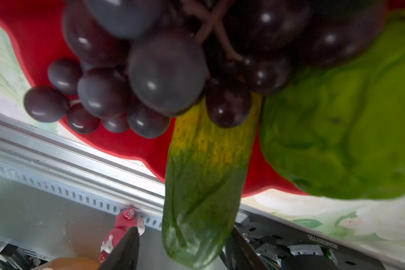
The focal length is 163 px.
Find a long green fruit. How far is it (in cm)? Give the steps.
Pixel: (203, 189)
Edge pixels: (166, 169), (243, 186)
Apparent size = sqrt((243 - 166)^2 + (186 - 169)^2) = 79 px
Real size: about 4.0 cm
Depth = focal length * real size / apparent size = 163 * 4.0 / 79 = 8.3 cm
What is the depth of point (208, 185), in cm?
7.8
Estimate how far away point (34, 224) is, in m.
0.347
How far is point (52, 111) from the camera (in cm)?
8.2
